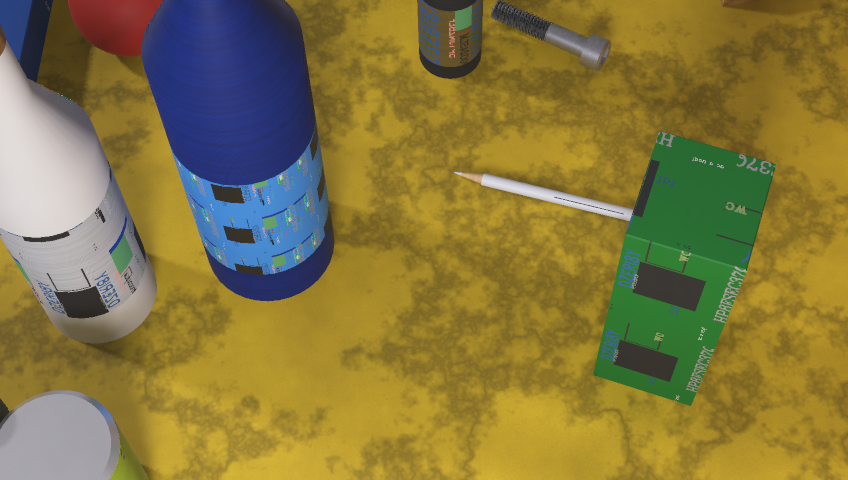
Taking depth into account, the box @ (681, 265) and the point at (67, 330) are 41.3 cm apart.
The depth at the box @ (681, 265) is 75.4 cm.
The direct distance between the bolt @ (555, 34) and the pen @ (550, 195) works out to 13.0 cm.
The camera is separated from the bolt @ (555, 34) by 102.5 cm.
